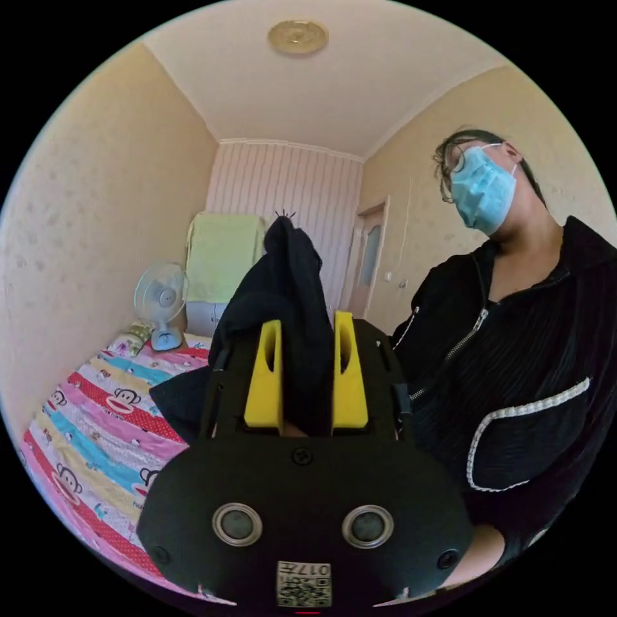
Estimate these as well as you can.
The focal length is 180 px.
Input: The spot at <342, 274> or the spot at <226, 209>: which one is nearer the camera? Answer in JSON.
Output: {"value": "spot at <226, 209>"}
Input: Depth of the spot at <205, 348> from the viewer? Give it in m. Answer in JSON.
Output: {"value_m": 1.3}
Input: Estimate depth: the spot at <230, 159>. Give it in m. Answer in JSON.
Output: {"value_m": 1.9}
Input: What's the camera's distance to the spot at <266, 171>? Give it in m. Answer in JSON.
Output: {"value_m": 2.0}
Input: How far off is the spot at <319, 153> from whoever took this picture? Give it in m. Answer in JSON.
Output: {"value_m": 2.1}
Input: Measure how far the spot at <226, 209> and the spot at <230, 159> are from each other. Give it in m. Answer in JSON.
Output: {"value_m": 0.8}
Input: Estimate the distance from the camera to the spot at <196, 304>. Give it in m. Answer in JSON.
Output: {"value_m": 2.1}
